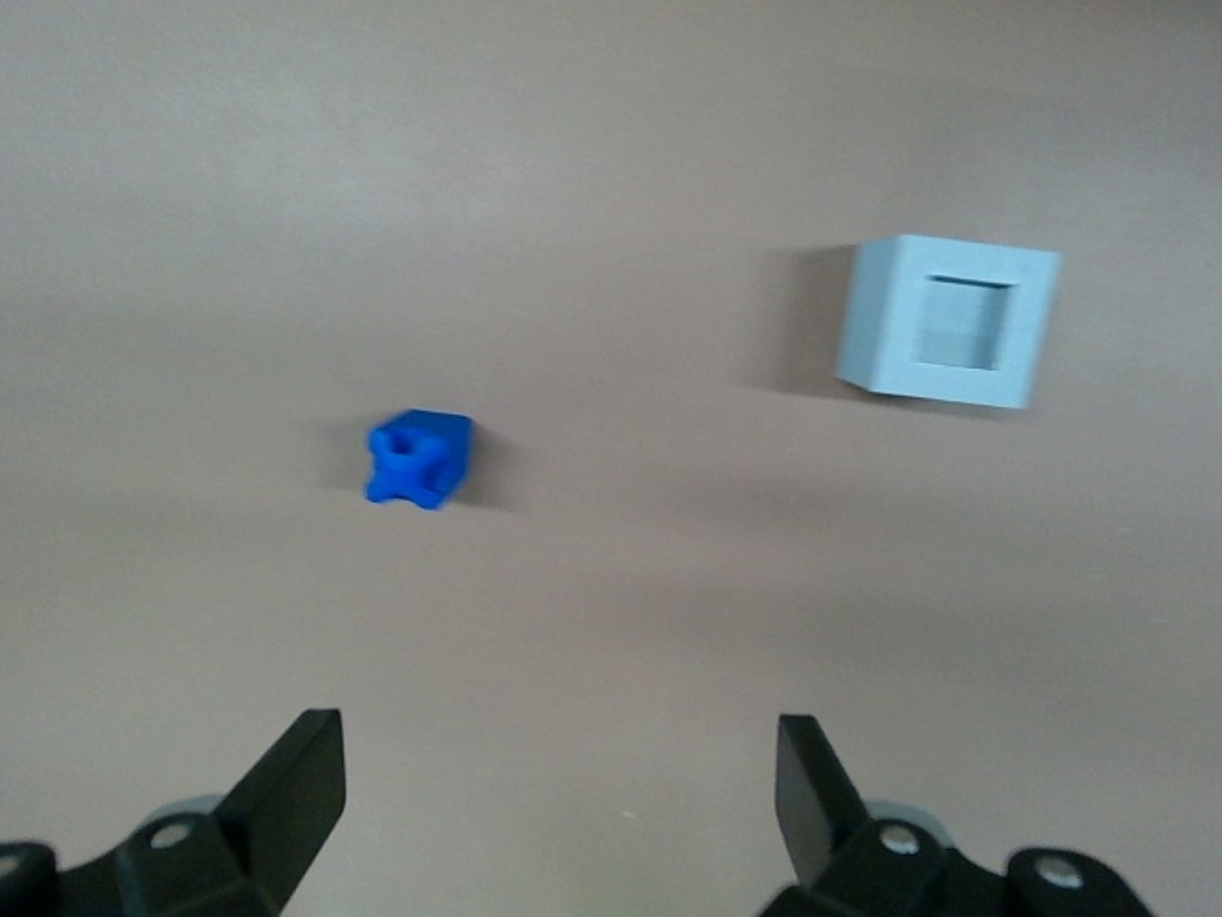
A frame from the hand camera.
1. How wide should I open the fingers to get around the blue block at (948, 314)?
roughly 11.6 cm
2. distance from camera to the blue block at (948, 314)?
43.3 cm.
